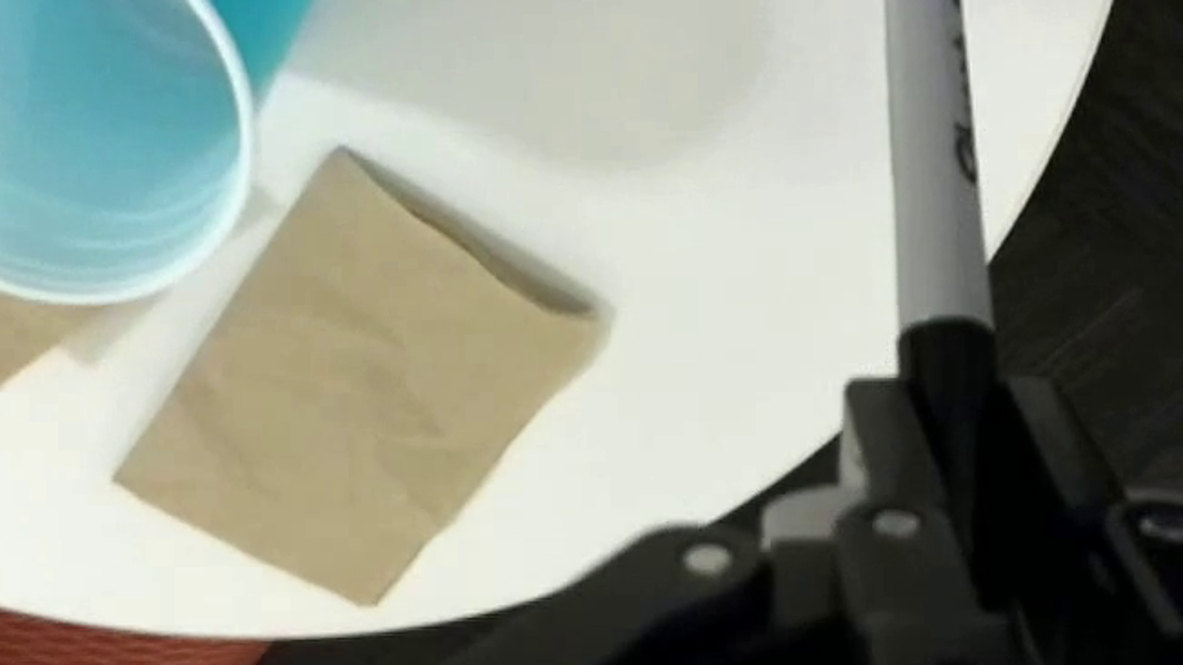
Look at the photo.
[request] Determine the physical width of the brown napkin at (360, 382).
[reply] 4.2 in
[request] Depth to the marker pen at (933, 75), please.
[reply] 7.3 in
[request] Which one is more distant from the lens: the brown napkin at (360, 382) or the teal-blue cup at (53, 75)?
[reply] the brown napkin
